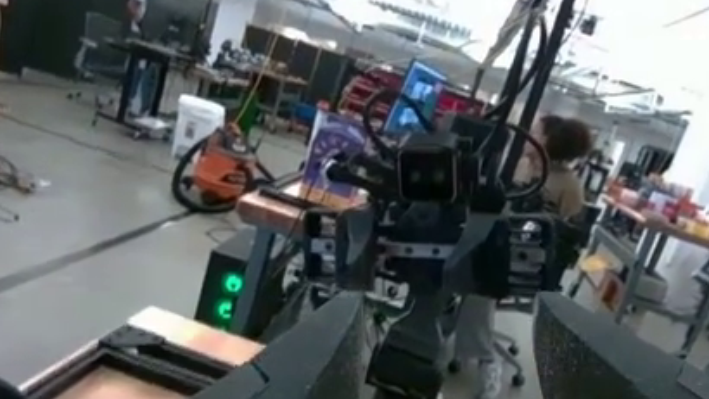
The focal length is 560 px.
How far into the scene is the surface at [644, 111], counting from the camera (m)? Just the number.
4.75

How far into the scene is the surface at [61, 109], counting from the camera (m)? Just the number.
5.75

How far into the scene is the surface at [57, 190], counting from the camera (m)? Just the number.
3.89

